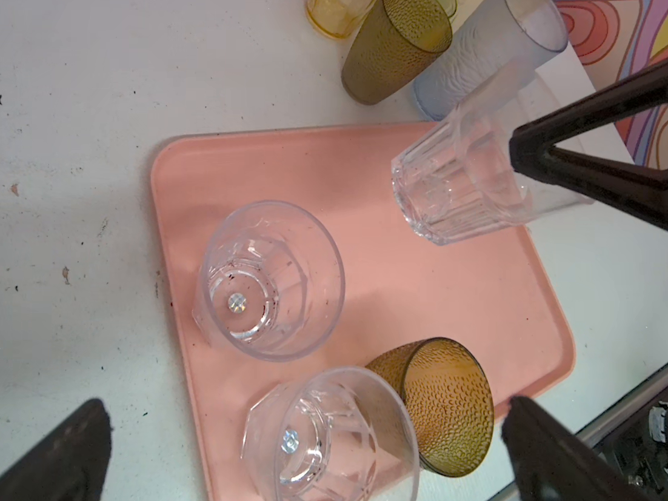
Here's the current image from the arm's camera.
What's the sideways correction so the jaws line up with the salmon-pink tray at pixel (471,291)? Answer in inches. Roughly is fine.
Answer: I'd say 6 in right.
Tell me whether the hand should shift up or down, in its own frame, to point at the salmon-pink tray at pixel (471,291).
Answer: Move the gripper down.
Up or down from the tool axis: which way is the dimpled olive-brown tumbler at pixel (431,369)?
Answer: It's down in the gripper's frame.
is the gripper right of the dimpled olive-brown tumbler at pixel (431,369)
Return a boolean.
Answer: false
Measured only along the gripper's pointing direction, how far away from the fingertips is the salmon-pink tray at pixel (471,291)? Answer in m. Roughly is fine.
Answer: 0.25 m or so.
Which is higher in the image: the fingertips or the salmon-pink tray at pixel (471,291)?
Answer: The salmon-pink tray at pixel (471,291) is higher in the image.
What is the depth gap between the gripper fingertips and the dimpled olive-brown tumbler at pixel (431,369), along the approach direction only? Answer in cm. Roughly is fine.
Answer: Around 12 cm to go.
